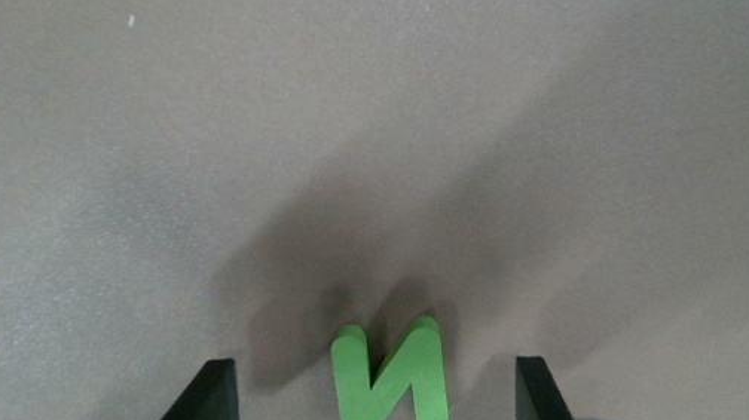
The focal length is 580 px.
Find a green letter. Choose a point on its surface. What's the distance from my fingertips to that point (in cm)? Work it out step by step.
Where the fingertips would meet: pixel (375, 376), depth ≈ 16.4 cm
Green letter: pixel (391, 380), depth ≈ 15.8 cm
Forward = object depth - fingertip depth = 15.8 - 16.4 = -0.6 cm
Right of the fingertips ≈ 0.5 cm
Down from the fingertips ≈ -0.1 cm
Total distance = √(forward² + right² + down²) = √((-0.6)² + 0.5² + (-0.1)²) = 0.8 cm
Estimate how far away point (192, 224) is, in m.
0.155
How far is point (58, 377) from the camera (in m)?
0.161
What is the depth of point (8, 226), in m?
0.153
